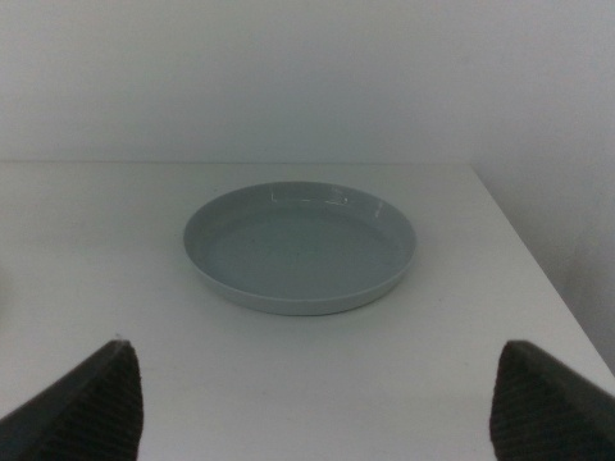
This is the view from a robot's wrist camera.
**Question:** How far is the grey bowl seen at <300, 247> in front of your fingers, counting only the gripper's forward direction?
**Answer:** Estimated 34.5 cm.

